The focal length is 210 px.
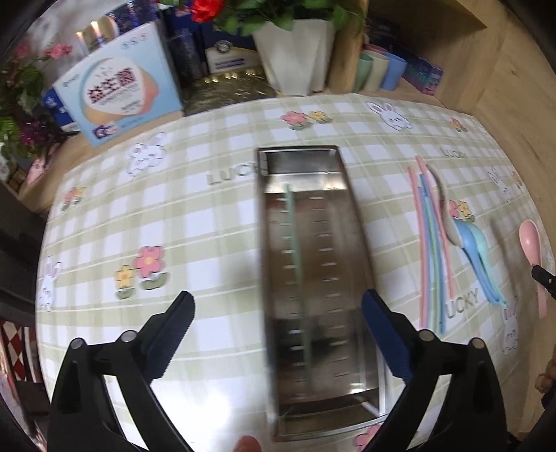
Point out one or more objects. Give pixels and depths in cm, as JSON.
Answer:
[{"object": "grey spoon", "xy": [448, 216], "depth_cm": 22.1}, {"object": "white flower pot", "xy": [295, 52], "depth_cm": 28.3}, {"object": "light blue box", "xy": [117, 90], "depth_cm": 28.7}, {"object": "long steel utensil tray", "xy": [347, 222], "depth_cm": 21.0}]

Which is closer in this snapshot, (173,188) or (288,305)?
(288,305)

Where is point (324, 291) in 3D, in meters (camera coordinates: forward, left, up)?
(0.198, -0.046, -0.059)

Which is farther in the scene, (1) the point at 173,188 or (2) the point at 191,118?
(2) the point at 191,118

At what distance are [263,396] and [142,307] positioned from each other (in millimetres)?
155

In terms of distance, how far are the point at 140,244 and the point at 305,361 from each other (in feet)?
0.74

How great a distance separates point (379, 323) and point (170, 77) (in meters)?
0.51

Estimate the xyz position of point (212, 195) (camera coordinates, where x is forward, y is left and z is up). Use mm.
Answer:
(252, 78, 43)

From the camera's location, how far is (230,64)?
18.41 inches

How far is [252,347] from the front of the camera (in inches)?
6.95

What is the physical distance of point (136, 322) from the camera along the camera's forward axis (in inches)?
7.16

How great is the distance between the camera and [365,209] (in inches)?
9.43

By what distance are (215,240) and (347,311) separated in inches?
6.08

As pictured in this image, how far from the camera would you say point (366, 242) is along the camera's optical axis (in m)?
0.18

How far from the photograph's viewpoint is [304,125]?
310mm

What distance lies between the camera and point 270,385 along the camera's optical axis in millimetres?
131

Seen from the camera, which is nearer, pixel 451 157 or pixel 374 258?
pixel 374 258

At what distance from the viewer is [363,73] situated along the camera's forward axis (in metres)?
0.35
